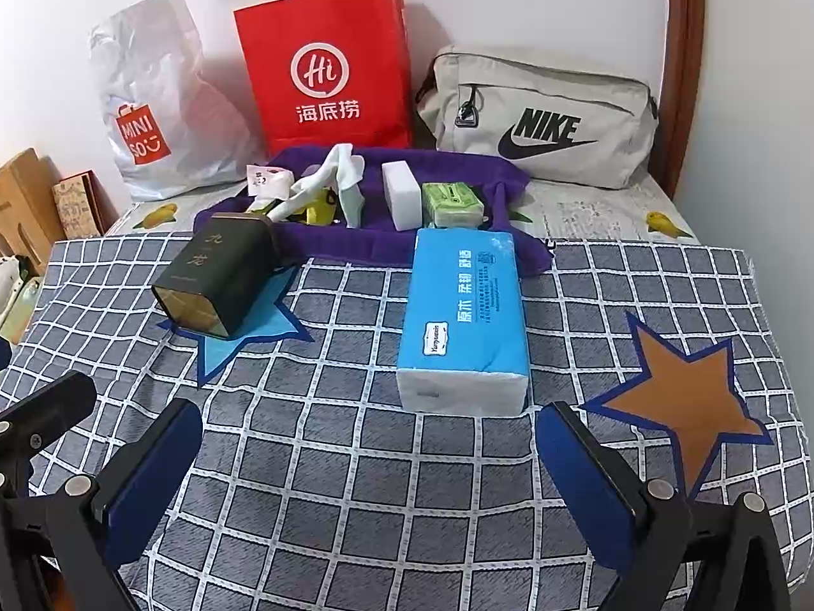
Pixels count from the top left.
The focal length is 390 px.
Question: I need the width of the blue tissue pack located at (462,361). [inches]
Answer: Around 3.3 inches

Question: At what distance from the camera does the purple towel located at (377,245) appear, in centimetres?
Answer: Around 39.2 centimetres

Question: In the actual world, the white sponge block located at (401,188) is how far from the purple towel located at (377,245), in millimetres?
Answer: Around 74 millimetres

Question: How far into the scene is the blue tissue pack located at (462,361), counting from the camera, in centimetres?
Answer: Around 24.5 centimetres

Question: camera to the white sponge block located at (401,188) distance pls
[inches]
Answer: Around 16.3 inches

